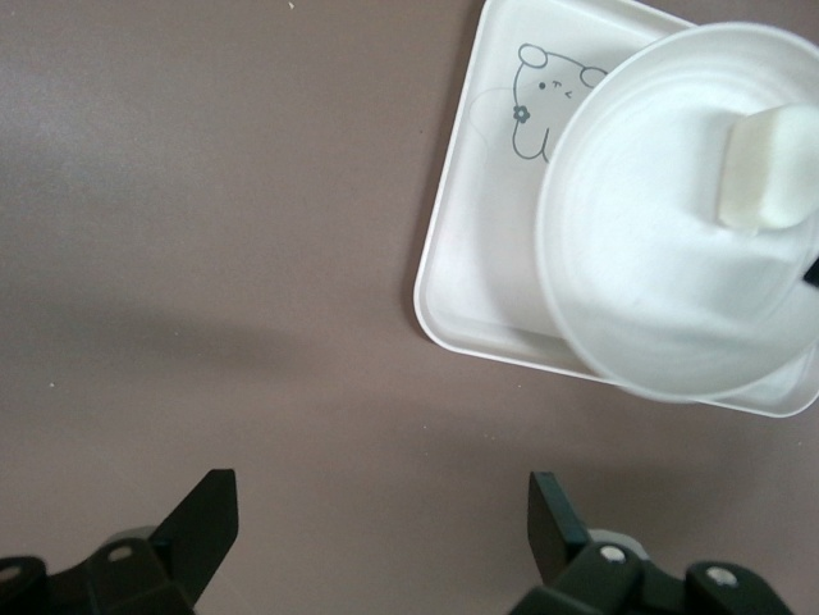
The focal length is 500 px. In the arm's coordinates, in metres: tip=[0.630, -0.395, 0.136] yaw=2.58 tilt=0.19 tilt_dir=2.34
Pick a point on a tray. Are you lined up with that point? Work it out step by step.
Tray: at (541, 51)
Going straight down, the gripper lands at: (353, 386)
Gap right in the picture ≈ 0.113 m
Gap up in the picture ≈ 0.194 m
Picture right, in the arm's axes = (cos(yaw), sin(yaw)) = (cos(2.58), sin(2.58)) = (-0.846, 0.533)
Picture up, in the arm's axes = (-sin(yaw), cos(yaw)) = (-0.533, -0.846)
Move = gap right × picture right + gap up × picture up = 0.113 × (-0.846, 0.533) + 0.194 × (-0.533, -0.846) = (-0.199, -0.104) m
Target = tip + move = (0.630, -0.395) + (-0.199, -0.104) = (0.431, -0.499) m
Length of the move = √((-0.199)² + (-0.104)²) = 0.225 m
Lined up (within 0.02 m)? 0.225 ≥ 0.02, so no
